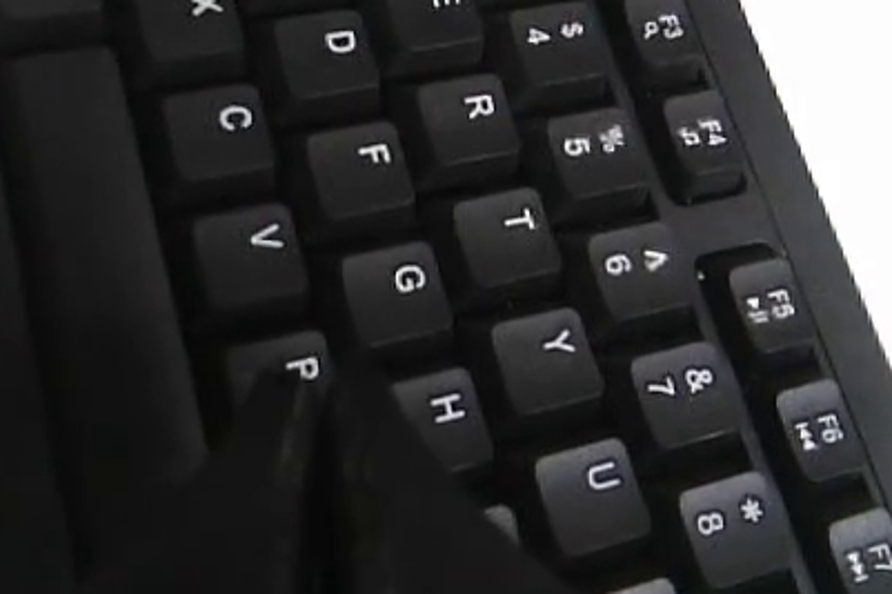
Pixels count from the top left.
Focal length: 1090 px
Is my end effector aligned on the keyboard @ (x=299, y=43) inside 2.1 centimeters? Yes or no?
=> no
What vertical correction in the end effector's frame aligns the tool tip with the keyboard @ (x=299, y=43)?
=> 3.8 centimeters up
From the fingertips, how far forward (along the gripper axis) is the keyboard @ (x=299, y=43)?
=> 6.3 centimeters
